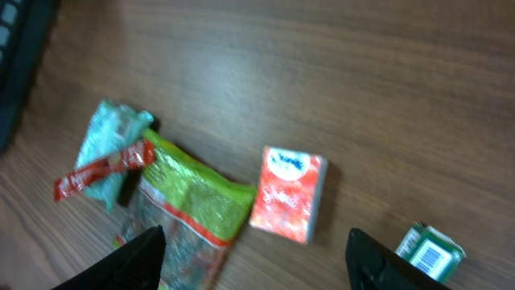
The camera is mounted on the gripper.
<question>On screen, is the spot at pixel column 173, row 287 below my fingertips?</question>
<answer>yes</answer>
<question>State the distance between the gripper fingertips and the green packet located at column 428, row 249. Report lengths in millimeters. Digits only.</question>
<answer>146</answer>
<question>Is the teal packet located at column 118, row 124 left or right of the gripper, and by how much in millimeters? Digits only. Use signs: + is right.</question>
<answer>-164</answer>
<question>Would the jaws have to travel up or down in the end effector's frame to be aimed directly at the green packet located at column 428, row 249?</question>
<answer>down</answer>
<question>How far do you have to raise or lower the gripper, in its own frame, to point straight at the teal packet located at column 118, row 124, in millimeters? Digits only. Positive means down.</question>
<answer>36</answer>
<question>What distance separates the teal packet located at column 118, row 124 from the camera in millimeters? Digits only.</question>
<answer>310</answer>
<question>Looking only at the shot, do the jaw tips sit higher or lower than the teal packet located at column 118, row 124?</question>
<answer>lower</answer>
